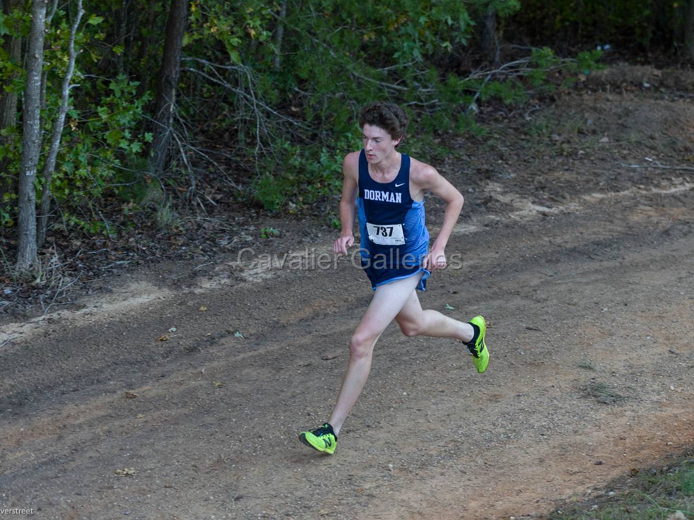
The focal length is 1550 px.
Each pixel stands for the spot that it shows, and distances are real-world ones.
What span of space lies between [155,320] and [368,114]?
4275mm

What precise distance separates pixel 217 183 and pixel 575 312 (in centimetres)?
601

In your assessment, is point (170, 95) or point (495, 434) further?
point (170, 95)

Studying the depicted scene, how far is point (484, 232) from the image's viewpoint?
1606 cm

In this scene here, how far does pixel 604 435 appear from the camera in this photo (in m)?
9.17

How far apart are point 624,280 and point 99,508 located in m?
7.15

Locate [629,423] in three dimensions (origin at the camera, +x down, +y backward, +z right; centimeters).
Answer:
(99, -940, 171)

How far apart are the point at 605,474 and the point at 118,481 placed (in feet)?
8.63

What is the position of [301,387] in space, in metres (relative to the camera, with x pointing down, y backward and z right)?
(0.86, -10.41, -0.31)

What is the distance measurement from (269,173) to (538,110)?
768cm

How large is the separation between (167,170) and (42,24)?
456 centimetres

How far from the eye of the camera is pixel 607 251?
601 inches

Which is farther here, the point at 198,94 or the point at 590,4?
the point at 590,4

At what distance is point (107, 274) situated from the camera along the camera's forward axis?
13591 mm

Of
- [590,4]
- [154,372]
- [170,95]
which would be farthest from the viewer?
[590,4]

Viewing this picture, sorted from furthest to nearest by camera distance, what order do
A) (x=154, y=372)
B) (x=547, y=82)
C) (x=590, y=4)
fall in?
(x=590, y=4), (x=547, y=82), (x=154, y=372)

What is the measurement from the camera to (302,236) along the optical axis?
15517 millimetres

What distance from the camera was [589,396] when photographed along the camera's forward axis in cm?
1007

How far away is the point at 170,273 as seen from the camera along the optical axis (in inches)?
543

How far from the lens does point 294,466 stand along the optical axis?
8.68 meters

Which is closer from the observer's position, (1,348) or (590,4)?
(1,348)

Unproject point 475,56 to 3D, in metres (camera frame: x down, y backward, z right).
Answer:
(-3.41, -25.93, 2.15)

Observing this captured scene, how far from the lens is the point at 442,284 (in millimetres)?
13795
